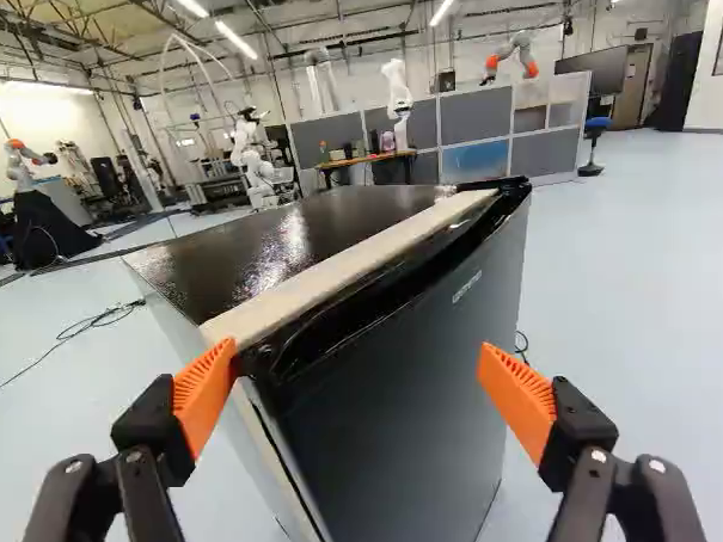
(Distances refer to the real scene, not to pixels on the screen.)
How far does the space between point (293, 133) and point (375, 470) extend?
345.4 centimetres

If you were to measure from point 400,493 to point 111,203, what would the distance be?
8819mm

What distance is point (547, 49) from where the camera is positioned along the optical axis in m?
7.09

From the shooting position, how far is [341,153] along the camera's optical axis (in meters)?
3.19

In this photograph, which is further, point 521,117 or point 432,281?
point 521,117

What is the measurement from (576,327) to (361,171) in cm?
288.2

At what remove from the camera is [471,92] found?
3.27 meters

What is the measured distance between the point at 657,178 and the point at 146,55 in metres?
9.53

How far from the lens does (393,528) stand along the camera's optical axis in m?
0.30

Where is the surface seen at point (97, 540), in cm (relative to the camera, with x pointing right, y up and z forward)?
(-9.0, -9.1, 9.0)

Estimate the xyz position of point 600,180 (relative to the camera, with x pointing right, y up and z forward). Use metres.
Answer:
(2.988, 1.125, 3.507)

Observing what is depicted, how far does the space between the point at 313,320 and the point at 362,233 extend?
6.57 inches

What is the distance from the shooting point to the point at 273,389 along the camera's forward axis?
16.3 centimetres

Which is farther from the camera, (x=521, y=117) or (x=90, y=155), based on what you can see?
(x=90, y=155)

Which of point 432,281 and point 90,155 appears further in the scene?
point 90,155

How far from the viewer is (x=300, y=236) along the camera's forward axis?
1.199ft

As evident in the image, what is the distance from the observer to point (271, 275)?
270mm

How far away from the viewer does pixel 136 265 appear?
36.8cm

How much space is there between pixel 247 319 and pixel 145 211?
8.63 m

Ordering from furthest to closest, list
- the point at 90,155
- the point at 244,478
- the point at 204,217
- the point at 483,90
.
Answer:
the point at 90,155
the point at 204,217
the point at 483,90
the point at 244,478

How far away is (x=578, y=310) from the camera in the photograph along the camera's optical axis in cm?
137.1

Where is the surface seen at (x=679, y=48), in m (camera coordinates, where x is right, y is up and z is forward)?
(6.544, 4.609, 5.538)

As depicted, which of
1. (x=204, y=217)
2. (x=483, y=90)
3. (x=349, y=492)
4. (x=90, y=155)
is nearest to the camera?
(x=349, y=492)
